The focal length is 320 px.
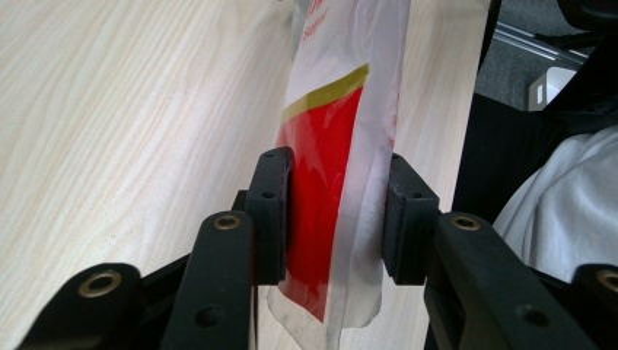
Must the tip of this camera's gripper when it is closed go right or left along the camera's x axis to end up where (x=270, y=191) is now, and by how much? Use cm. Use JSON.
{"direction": "left", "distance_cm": 2.1}

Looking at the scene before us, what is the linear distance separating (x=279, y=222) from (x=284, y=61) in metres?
0.26

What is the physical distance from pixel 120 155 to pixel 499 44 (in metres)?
1.35

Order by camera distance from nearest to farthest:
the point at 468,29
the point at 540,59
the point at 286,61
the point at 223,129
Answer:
the point at 223,129 < the point at 286,61 < the point at 468,29 < the point at 540,59

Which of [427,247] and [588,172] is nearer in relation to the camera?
[427,247]

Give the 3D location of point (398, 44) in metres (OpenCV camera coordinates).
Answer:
(0.024, -0.034, 0.082)

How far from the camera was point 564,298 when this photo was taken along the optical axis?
0.06 metres

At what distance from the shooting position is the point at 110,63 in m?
0.29

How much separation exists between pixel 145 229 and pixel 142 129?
8.8cm

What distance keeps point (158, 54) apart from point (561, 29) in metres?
1.55

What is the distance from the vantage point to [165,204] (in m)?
0.25

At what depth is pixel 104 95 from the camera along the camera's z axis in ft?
0.91

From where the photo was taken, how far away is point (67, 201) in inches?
9.64

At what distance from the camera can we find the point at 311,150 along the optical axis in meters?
0.09

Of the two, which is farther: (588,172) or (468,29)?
(468,29)

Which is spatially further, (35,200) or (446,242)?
(35,200)

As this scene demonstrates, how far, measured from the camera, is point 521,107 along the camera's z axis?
1092 millimetres

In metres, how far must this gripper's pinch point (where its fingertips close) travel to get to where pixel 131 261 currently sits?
0.20

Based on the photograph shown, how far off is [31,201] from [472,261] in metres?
0.30

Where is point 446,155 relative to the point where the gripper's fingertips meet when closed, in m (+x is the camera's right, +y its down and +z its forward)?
(0.120, -0.025, 0.183)

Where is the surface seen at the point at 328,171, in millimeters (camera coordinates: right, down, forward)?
(6, -1, 86)

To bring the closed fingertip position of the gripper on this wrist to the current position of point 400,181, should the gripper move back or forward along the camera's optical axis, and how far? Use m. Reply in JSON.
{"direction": "back", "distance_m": 0.025}

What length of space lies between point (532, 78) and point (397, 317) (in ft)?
4.14

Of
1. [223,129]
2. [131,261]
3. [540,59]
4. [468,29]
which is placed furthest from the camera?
[540,59]

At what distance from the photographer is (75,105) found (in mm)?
271

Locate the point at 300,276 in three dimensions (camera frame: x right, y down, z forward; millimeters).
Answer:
(-2, 30, 92)

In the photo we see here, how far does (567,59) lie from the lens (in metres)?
1.18
